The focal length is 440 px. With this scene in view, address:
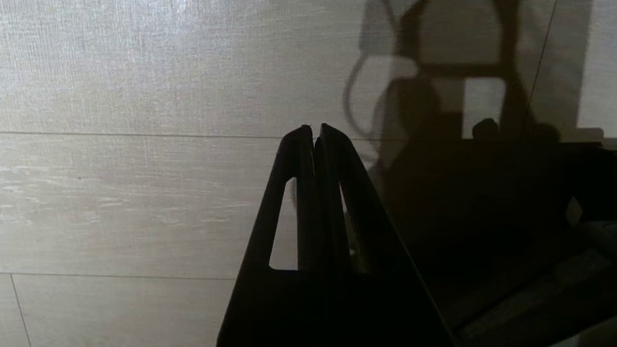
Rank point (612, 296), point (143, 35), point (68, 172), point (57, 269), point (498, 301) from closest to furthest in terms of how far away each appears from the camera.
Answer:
1. point (612, 296)
2. point (498, 301)
3. point (143, 35)
4. point (68, 172)
5. point (57, 269)

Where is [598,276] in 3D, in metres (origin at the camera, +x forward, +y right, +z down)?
(0.308, 0.190, 0.068)

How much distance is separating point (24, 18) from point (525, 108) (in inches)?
20.59

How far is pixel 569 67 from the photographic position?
0.465m

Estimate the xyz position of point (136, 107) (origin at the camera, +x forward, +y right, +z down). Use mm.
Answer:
(459, -184, -71)

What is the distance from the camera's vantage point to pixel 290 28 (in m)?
0.435

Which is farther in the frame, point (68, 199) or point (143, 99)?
point (68, 199)

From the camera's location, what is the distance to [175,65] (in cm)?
44.3

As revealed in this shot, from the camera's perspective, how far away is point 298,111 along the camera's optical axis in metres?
0.472

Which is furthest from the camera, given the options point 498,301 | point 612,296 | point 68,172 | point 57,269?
point 57,269

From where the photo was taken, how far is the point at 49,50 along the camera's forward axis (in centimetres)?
42.9

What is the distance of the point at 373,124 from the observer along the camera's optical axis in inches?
19.01

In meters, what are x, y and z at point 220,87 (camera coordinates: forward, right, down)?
(0.456, -0.092, -0.090)

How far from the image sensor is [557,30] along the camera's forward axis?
448mm

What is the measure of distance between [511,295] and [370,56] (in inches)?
9.87

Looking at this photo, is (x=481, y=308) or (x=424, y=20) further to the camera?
(x=424, y=20)

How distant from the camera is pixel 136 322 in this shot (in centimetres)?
59.4

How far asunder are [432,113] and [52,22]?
40.1 centimetres

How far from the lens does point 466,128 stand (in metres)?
0.490

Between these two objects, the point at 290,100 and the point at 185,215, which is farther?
the point at 185,215

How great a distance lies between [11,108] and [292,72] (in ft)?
1.004

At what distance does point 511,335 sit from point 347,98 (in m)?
0.262

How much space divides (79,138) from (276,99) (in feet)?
0.732
